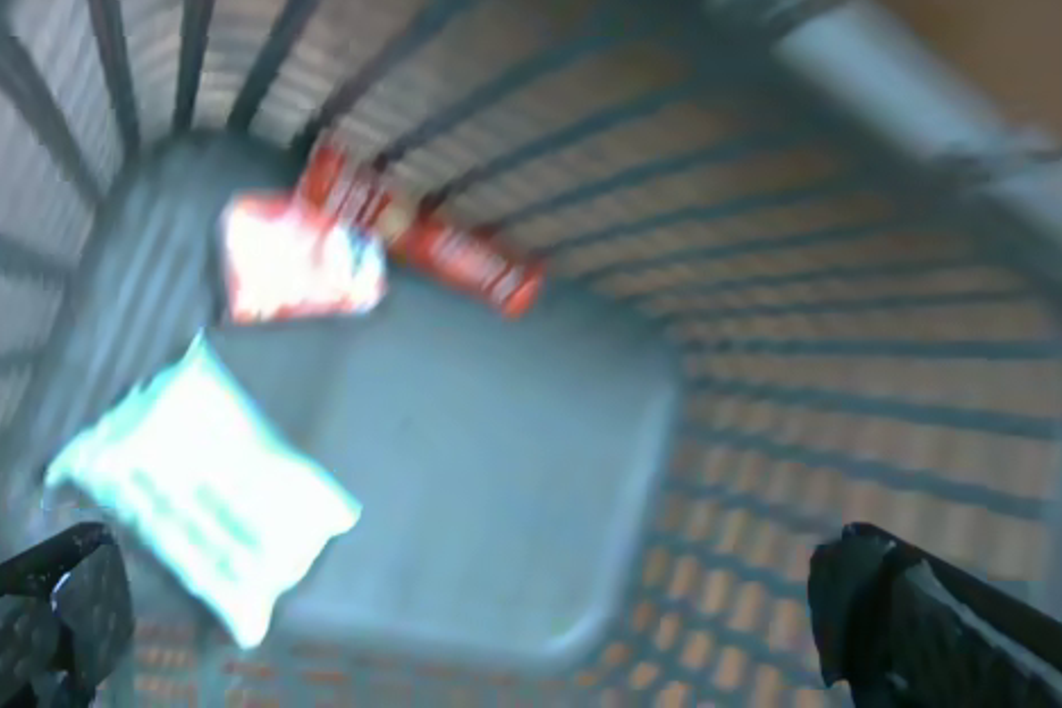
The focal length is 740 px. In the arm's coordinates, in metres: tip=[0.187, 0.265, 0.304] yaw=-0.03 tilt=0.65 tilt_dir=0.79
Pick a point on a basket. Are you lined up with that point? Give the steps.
Basket: at (829, 343)
Spot straight below the gripper: (203, 375)
Offset right in the image ≈ 0.299 m
Offset up in the image ≈ 0.015 m
Image right, in the arm's axes = (cos(yaw), sin(yaw)) = (cos(-0.03), sin(-0.03)) = (1.000, -0.030)
Image up, in the arm's axes = (-sin(yaw), cos(yaw)) = (0.030, 1.000)
Move = offset right × image right + offset up × image up = 0.299 × (1.000, -0.030) + 0.015 × (0.030, 1.000) = (0.299, 0.006) m
Goal = tip + move = (0.187, 0.265) + (0.299, 0.006) = (0.486, 0.271) m
Distance to move = √(0.299² + 0.006²) = 0.299 m
Lined up (within 0.02 m)? 0.299 ≥ 0.02, so no
